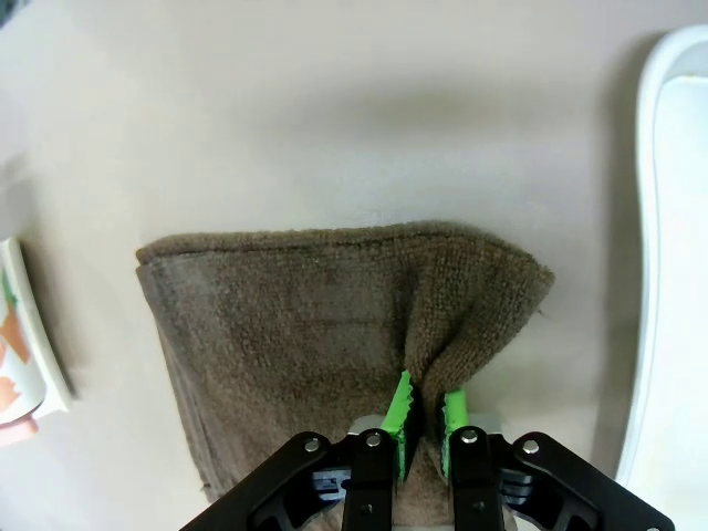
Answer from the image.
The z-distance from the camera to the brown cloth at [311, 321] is 6 in.
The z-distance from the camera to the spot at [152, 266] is 6 in.
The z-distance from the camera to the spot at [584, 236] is 5 in.
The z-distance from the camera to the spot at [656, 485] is 6 in.
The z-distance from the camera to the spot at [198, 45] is 5 in.
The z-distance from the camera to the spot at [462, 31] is 5 in.
